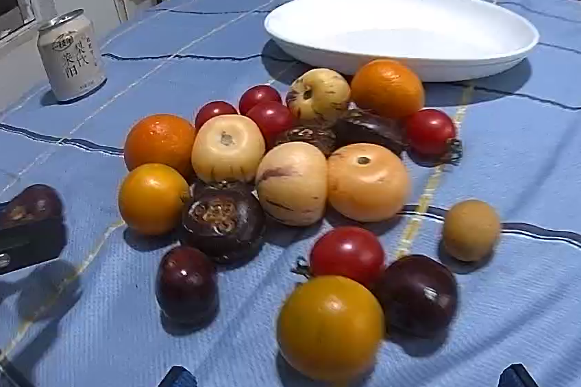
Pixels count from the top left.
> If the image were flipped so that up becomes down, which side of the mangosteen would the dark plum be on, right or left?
right
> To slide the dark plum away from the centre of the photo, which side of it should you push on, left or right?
left
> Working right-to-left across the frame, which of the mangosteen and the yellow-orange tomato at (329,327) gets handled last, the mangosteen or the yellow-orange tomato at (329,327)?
the mangosteen
